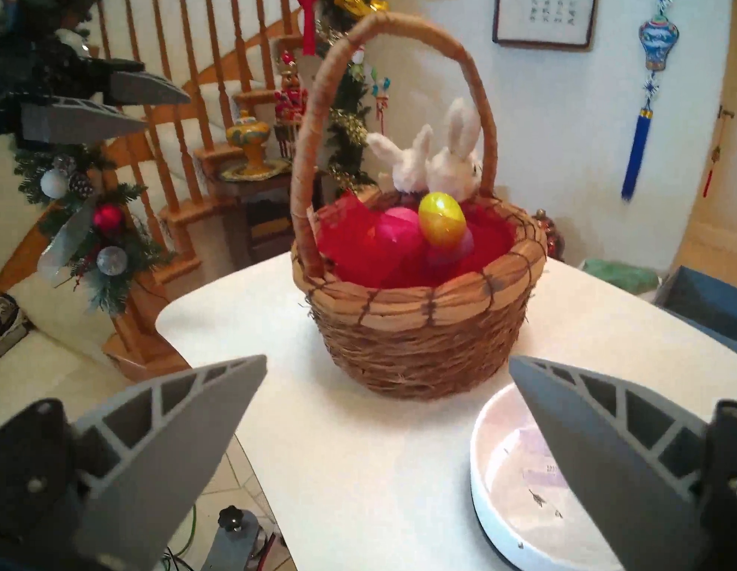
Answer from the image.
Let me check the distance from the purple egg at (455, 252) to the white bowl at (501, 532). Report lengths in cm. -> Just about 18.5 cm.
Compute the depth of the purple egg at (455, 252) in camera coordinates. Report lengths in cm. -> Somewhere near 27.7 cm.
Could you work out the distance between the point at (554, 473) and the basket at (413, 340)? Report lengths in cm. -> It comes to 13.5 cm.
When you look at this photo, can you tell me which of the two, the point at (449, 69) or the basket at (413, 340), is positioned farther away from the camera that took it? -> Looks like the point at (449, 69).
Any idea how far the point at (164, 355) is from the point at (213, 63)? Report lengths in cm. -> Estimated: 107.0 cm.
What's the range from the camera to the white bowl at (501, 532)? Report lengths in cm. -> It's roughly 18.4 cm from the lens.
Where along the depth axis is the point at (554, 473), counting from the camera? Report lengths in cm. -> 23.6 cm, roughly.
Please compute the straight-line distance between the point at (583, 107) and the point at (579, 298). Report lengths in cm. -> approx 117.0 cm
